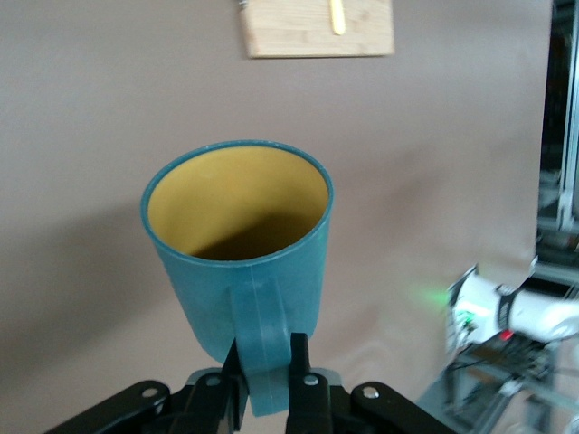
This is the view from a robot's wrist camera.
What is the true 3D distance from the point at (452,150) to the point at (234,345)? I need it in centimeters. Straight line: 92.6 centimeters.
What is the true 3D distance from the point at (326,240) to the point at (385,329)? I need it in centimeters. Straight line: 75.2 centimeters.
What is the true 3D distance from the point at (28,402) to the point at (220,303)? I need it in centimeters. Straight line: 39.6 centimeters.
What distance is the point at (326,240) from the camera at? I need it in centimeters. Estimated at 14.8 centimeters.
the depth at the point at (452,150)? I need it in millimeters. It's roughly 918 millimeters from the lens.
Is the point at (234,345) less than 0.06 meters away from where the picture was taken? No.
